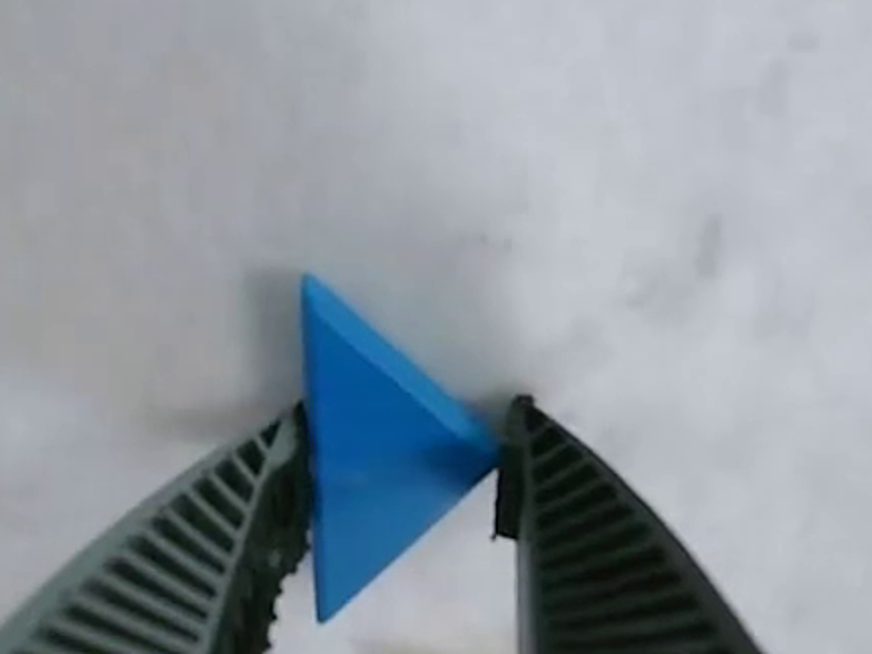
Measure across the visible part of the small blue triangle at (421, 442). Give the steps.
True size ~ 2.3 cm
Edge pixels: (312, 448), (496, 439)
Size in the image = sqrt((496 - 312)**2 + (448 - 439)**2) = 184 px
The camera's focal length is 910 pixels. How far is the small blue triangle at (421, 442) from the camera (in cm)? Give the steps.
Depth = focal length * true size / size in the image = 910 * 2.3 / 184 = 11.4 cm
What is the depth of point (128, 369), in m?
0.116
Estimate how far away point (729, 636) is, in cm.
8.3
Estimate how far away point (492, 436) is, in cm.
11.6
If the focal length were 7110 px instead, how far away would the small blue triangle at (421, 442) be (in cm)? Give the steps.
Depth = focal length * true size / size in the image = 7110 * 2.3 / 184 = 88.9 cm
